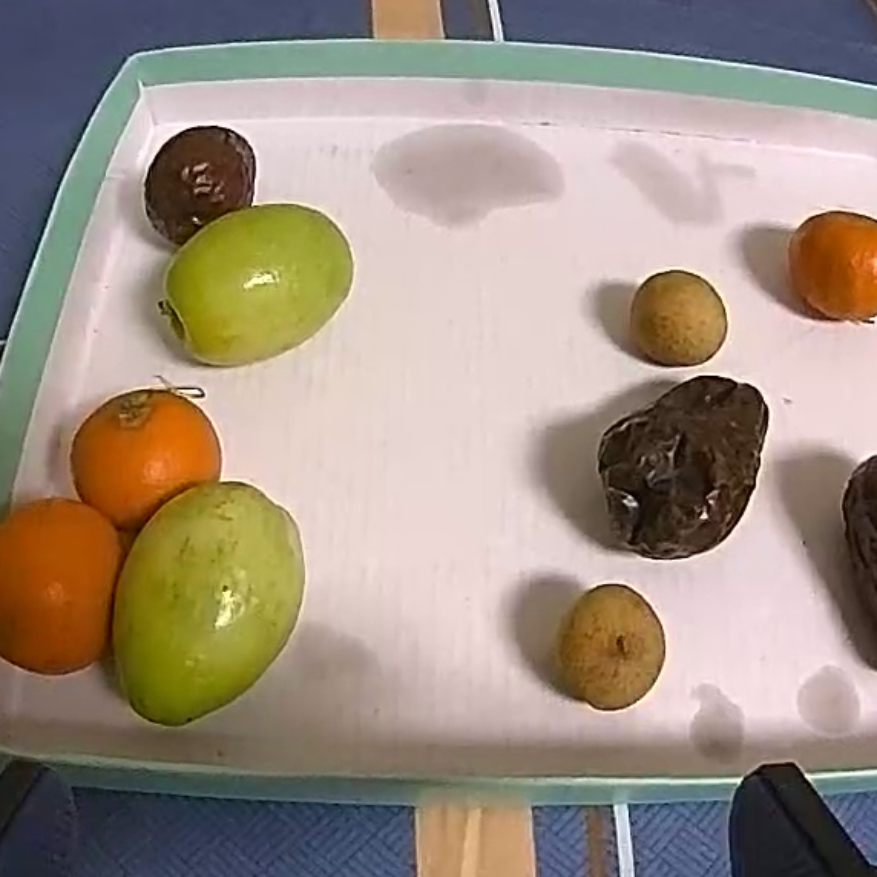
How much distance separates the camera from the large wrinkled dark fruit located at (676, 468) in inches? Round it. The picture puts the large wrinkled dark fruit located at (676, 468) at a depth of 8 inches.
How long is the green fruit located at (209, 600) in inches? Round it. Based on the photo, the length of the green fruit located at (209, 600) is estimated at 2 inches.
Across, is the green fruit located at (209, 600) bigger than 0.9 inches? True or false? true
Give me the depth of the green fruit located at (209, 600). (Unit: inches) Round it. The green fruit located at (209, 600) appears at a camera distance of 7 inches.
